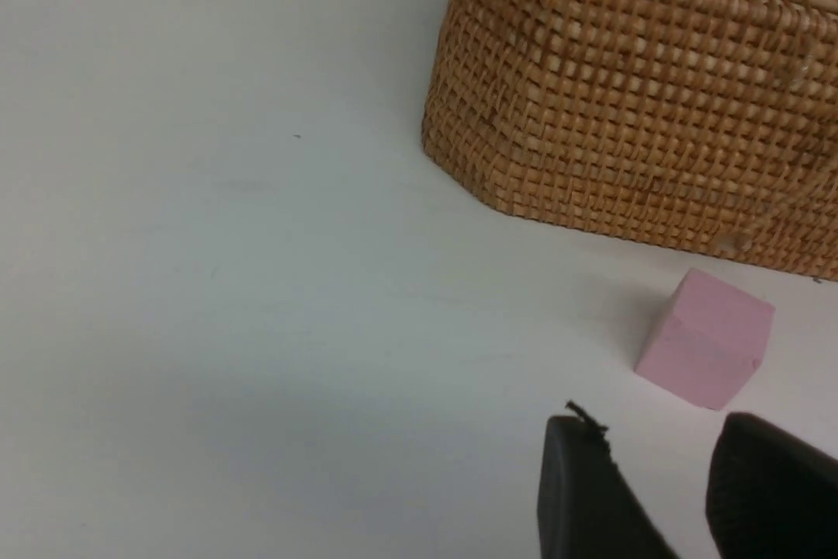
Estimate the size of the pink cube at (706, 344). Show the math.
Real size ~ 4.7 cm
Edge pixels: (679, 397), (737, 288)
Apparent size = sqrt((737 - 679)**2 + (397 - 288)**2) = 123 px
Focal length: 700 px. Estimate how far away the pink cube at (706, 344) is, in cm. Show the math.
Depth = focal length * real size / apparent size = 700 * 4.7 / 123 = 26.7 cm
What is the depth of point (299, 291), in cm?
27.4
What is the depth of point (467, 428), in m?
0.243
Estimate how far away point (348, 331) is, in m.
0.264
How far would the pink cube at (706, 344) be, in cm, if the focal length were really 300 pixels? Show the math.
Depth = focal length * real size / apparent size = 300 * 4.7 / 123 = 11.5 cm
